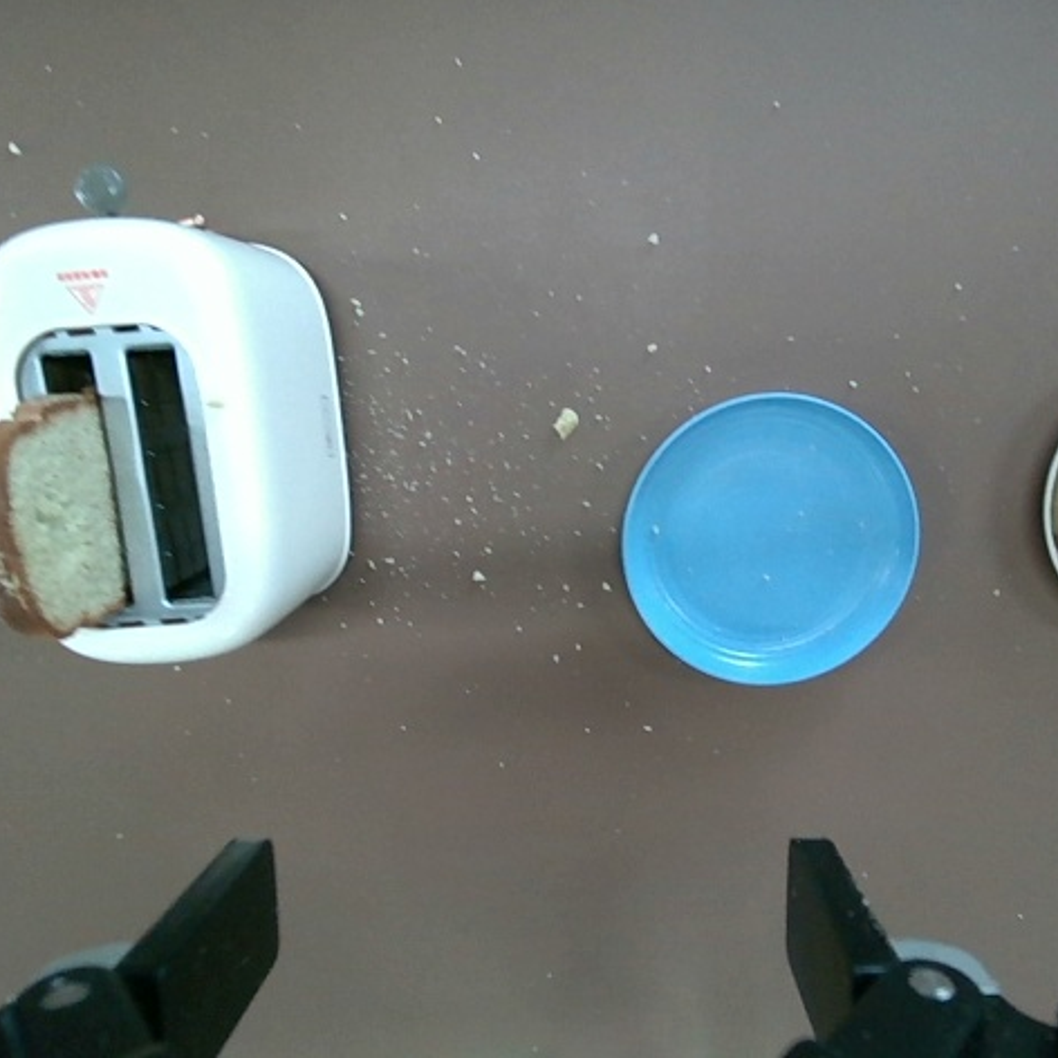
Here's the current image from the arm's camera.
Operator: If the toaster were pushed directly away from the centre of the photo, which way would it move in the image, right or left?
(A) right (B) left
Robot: (B)
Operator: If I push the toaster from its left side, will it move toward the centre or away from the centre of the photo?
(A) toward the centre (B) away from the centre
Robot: (A)
